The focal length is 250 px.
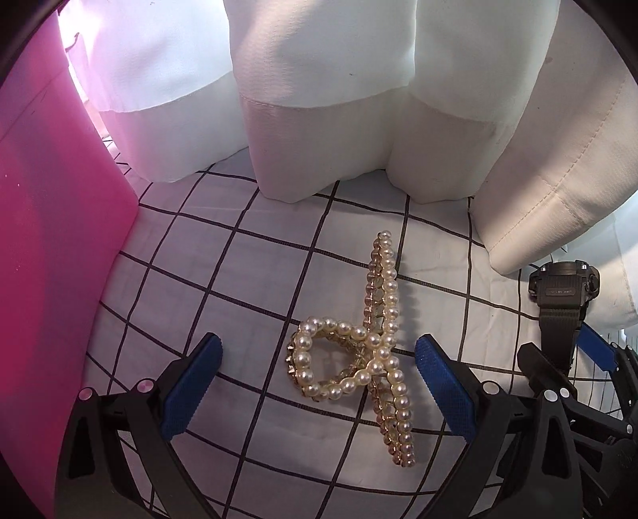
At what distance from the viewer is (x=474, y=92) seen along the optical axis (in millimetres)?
72

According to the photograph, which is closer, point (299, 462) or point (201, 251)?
point (299, 462)

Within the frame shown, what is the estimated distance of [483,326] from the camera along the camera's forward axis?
115 millimetres

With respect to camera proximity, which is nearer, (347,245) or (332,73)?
(332,73)

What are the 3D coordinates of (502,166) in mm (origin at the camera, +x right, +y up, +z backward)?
(98, 54, -96)

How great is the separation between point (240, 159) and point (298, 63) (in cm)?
10.5

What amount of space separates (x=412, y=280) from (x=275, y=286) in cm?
7.2

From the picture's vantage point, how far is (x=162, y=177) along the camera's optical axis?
0.146 meters

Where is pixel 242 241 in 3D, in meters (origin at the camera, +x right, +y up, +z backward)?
(-0.043, 0.014, -0.132)

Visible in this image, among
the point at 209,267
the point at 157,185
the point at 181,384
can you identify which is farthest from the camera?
the point at 157,185

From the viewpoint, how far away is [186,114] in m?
0.110

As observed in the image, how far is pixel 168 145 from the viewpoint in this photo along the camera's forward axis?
0.125 meters

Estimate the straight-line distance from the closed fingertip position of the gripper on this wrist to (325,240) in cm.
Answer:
4.9

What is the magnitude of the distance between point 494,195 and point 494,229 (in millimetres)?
22

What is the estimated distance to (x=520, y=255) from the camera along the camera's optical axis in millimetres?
111

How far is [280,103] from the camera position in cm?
8.2

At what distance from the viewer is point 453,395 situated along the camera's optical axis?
2.77 inches

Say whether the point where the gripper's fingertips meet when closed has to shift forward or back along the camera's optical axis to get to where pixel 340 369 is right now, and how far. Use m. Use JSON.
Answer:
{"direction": "back", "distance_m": 0.022}

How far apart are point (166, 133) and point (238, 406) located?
0.162m

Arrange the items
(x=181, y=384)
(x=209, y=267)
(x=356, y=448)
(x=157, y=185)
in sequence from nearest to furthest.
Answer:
(x=181, y=384)
(x=356, y=448)
(x=209, y=267)
(x=157, y=185)

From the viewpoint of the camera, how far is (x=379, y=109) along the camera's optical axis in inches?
3.94

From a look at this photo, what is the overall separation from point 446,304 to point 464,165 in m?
0.080

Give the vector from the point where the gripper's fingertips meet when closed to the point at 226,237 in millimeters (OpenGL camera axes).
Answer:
(-53, 52, -3)

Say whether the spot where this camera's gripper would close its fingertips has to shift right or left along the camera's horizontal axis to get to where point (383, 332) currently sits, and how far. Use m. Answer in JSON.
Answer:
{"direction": "right", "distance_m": 0.025}

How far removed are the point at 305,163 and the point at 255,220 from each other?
1.73 inches

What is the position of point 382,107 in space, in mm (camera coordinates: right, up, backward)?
(31, 78, -100)

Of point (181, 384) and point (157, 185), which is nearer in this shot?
point (181, 384)
